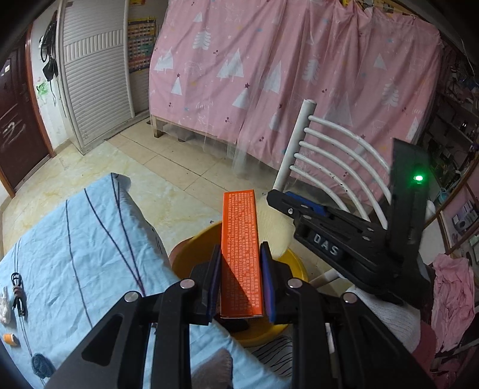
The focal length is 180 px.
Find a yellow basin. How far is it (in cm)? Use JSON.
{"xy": [295, 263], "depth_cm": 32.7}
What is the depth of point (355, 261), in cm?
10.0
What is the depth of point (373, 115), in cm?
77.0
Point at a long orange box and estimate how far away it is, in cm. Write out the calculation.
Pixel: (241, 251)
Edge pixels: (222, 255), (259, 253)
Span in the image = √((259 - 222)² + (255 - 253)²) = 37 px
True span ≈ 2.3 cm
Distance = focal length · true span / span in the image = 180 · 2.3 / 37 = 11.2 cm
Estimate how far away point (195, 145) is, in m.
1.571
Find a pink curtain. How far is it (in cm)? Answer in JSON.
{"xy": [299, 75], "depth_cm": 83.1}
